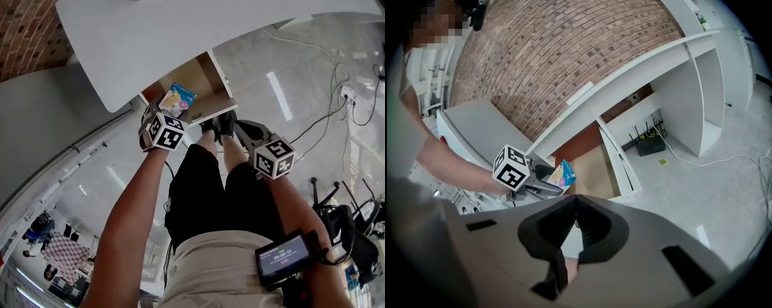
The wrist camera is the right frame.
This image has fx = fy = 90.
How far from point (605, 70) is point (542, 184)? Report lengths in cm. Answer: 89.5 centimetres.
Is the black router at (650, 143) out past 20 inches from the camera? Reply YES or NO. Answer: YES.
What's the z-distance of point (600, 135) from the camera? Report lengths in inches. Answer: 15.9 inches.
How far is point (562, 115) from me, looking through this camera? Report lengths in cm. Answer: 25.6 centimetres.
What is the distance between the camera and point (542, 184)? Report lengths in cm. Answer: 22.9 centimetres.
